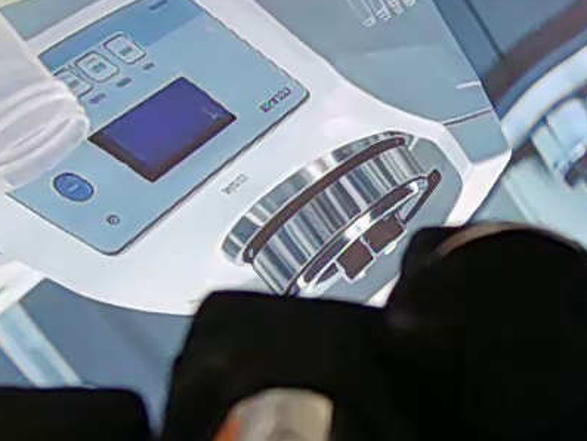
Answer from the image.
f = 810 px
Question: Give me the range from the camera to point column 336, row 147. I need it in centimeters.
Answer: 91.9 centimeters

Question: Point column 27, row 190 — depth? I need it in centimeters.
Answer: 68.5 centimeters

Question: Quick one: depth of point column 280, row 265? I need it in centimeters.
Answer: 80.5 centimeters

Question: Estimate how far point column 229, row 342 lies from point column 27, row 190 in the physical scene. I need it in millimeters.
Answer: 644 millimeters

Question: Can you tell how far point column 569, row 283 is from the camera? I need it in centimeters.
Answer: 7.3 centimeters

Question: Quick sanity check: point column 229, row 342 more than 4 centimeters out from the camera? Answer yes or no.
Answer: yes

